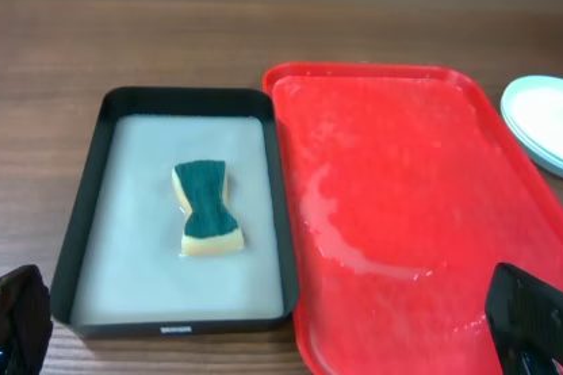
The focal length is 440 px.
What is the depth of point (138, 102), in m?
0.498
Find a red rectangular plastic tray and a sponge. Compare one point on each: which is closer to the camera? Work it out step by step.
Red rectangular plastic tray: at (422, 201), depth ≈ 45.9 cm
Sponge: at (211, 232), depth ≈ 38.7 cm
Compare the depths: 38.7 < 45.9
Closer: sponge
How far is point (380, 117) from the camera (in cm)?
54.8
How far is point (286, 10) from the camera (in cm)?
72.4
